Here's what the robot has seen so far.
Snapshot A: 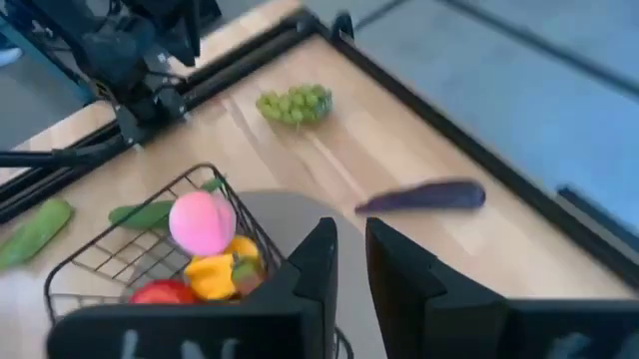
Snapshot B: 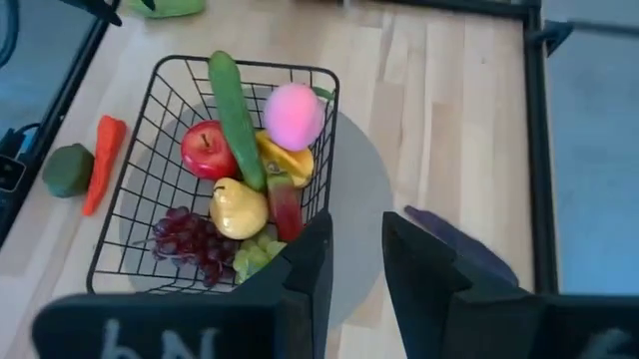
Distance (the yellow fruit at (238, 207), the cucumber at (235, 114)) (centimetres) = 11.1
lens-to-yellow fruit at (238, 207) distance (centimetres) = 38.3
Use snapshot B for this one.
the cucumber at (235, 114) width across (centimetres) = 3.5
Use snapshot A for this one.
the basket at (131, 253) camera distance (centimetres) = 49.2
